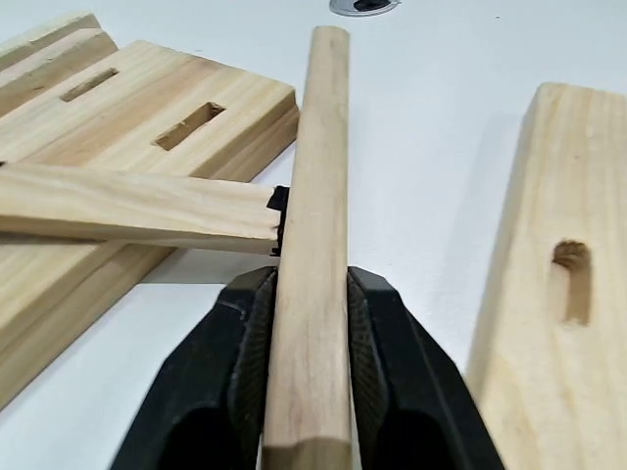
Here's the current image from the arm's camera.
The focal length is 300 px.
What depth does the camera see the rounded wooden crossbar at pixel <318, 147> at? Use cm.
11.6 centimetres
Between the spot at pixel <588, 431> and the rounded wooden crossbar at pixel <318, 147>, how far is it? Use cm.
11.6 centimetres
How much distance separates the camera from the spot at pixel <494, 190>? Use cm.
13.7 centimetres
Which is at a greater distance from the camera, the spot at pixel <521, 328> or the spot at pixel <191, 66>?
The spot at pixel <191, 66>
